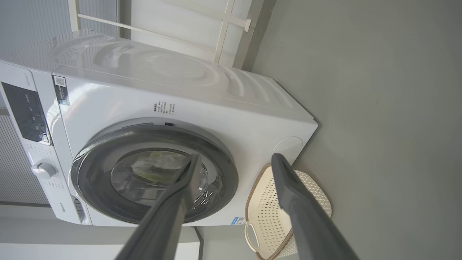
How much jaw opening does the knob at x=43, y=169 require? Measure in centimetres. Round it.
5
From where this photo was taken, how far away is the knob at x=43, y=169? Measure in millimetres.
437
